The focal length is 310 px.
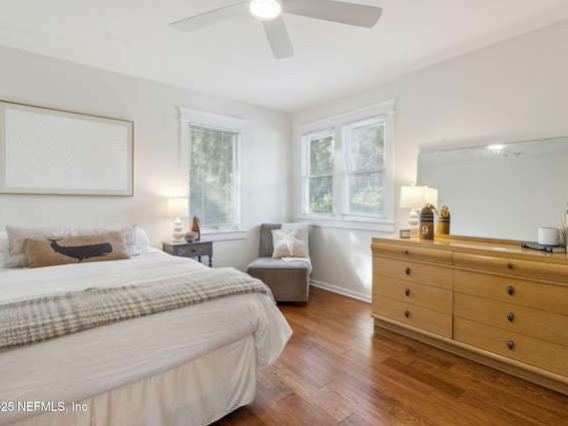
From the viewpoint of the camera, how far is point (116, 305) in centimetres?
140

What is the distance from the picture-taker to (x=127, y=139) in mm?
3376

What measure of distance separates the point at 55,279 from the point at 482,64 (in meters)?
3.66

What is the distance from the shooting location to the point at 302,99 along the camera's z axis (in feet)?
13.4

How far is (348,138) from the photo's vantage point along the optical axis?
394 cm

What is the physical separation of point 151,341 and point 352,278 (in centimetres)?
287

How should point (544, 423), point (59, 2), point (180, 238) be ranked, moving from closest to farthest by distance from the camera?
1. point (544, 423)
2. point (59, 2)
3. point (180, 238)

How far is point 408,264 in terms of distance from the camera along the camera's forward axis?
265 centimetres

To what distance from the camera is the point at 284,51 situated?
2.23m

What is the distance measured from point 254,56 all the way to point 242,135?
4.62 ft

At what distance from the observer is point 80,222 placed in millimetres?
3152

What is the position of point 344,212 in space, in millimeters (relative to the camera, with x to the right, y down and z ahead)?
(809, -13, 3996)

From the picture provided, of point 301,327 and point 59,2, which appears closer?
point 59,2

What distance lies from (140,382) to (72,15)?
259cm

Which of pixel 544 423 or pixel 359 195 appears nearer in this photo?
pixel 544 423

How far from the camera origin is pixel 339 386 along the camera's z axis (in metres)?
2.00

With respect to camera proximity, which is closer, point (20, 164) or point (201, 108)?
point (20, 164)

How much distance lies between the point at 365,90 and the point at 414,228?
1.78 metres

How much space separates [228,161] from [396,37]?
2.52 m

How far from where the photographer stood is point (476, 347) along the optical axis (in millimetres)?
2206

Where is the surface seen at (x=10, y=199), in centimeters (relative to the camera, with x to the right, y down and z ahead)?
(-244, -13, 285)

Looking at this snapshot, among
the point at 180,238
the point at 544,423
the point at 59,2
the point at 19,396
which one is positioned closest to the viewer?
the point at 19,396

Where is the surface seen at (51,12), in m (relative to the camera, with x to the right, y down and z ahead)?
(-1.70, -1.47, 2.31)
